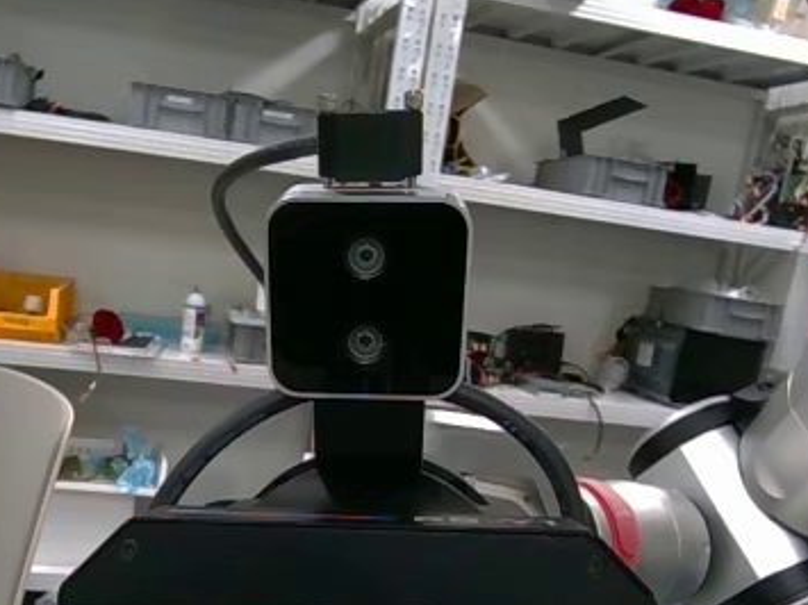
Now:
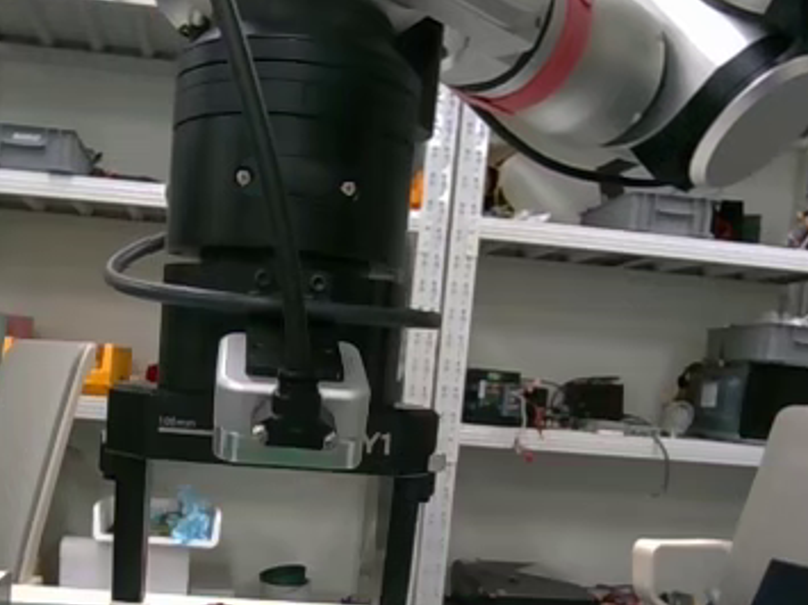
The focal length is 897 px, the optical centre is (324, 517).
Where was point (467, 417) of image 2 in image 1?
hidden
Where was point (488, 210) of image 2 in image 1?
[446, 165]
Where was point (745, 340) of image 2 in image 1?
[683, 306]
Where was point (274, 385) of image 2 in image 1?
out of view
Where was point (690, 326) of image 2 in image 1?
[633, 278]
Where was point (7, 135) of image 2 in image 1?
out of view
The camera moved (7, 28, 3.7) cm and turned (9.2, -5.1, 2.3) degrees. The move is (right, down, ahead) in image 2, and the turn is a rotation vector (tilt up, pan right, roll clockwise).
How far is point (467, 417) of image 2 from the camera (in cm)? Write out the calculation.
In image 1: hidden, so can't triangulate
Depth ~ 262.9 cm
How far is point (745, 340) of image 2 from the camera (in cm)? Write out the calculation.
In image 1: (683, 306)
Lens distortion: small
With the camera's turn undone = (683, 306) rotated by (-9.2, 5.1, -2.3) degrees = (762, 432)
Parallax in y = 432 - 340 = 92 px
Pixels from centre = 432 - 517 = -85 px
Depth = (focal length * move down - pixels from centre * move ahead) / parallax = (897 * 28 - (-85) * 3.7) / 92 = (25116 - (-314.5)) / 92 = 25430.5 / 92 = 276.4 cm
